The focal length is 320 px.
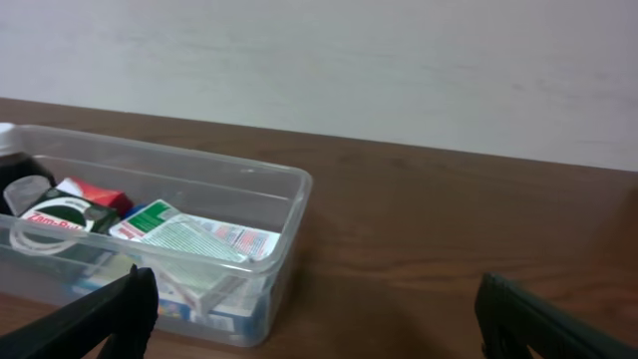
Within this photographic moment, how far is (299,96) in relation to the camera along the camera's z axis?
1.908 feet

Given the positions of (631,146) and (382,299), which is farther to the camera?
(631,146)

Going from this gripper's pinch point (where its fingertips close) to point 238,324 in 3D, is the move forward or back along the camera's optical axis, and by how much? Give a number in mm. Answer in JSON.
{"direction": "forward", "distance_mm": 140}

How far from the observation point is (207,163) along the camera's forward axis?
0.30m

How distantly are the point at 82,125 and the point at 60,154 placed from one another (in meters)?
0.29

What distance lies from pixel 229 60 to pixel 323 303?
0.45 m

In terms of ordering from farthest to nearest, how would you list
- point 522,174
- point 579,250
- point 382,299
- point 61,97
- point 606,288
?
point 61,97 > point 522,174 > point 579,250 > point 606,288 > point 382,299

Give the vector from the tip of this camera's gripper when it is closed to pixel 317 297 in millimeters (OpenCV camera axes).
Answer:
(2, 75, 201)

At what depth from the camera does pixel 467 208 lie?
0.44 meters

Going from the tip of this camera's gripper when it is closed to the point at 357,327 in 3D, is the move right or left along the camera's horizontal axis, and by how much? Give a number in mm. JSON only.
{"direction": "right", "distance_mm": 35}

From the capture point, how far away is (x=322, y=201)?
0.43 m

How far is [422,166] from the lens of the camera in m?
0.54

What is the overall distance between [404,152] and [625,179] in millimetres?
387

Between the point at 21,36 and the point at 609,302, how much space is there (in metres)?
0.96

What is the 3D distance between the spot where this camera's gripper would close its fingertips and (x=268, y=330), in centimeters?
18.5

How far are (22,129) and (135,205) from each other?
0.12 meters

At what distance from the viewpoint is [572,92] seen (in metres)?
0.54

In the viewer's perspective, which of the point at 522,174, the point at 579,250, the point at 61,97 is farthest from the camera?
the point at 61,97

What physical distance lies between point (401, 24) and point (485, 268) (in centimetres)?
38.2

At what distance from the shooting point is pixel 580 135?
56.9cm

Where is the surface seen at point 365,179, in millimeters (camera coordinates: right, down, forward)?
(74, 1, 489)

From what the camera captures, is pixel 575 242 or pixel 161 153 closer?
pixel 161 153

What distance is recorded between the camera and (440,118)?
0.58 metres

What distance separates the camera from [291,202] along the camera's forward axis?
0.32m

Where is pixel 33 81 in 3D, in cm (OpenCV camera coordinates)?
(-55.9, -19.2, 63.4)

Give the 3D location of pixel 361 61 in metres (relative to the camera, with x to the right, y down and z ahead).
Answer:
(0.076, -0.196, 0.542)

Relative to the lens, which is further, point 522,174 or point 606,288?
point 522,174
